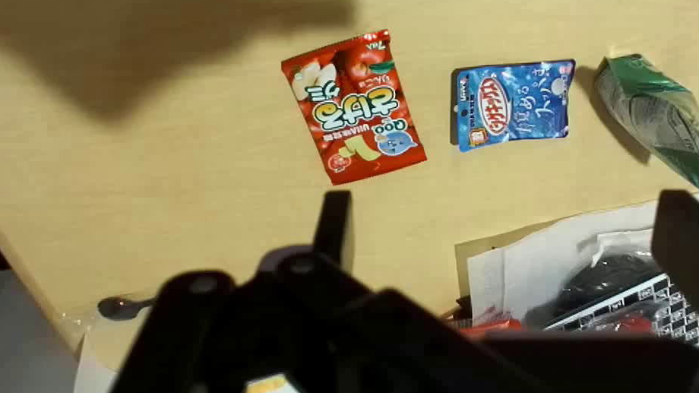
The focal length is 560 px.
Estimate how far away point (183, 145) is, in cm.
53.2
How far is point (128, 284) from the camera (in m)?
0.616
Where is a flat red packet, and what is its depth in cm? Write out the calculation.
Pixel: (354, 106)
Opposite edges: (307, 124), (404, 95)
Apparent span = √((404 - 307)² + (124 - 95)²) = 101 px
Actual span ≈ 9.7 cm
Depth = focal length · actual span / apparent span = 560 · 9.7 / 101 = 53.8 cm
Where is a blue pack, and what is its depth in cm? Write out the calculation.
Pixel: (513, 104)
Opposite edges: (452, 110), (567, 102)
Apparent span = √((567 - 452)² + (110 - 102)²) = 115 px
Actual span ≈ 11.6 cm
Depth = focal length · actual span / apparent span = 560 · 11.6 / 115 = 56.5 cm
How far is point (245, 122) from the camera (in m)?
0.528
